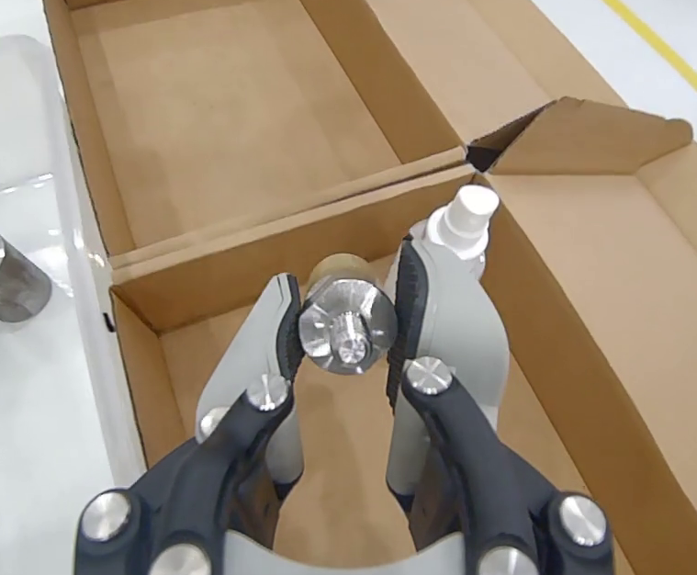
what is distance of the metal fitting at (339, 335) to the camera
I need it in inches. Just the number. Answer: 4.4
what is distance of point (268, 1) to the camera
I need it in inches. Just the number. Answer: 16.0
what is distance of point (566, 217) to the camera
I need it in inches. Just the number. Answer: 10.6
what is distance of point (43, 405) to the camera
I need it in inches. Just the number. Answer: 10.0
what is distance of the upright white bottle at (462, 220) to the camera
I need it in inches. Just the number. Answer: 6.4
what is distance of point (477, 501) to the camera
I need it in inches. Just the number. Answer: 2.7
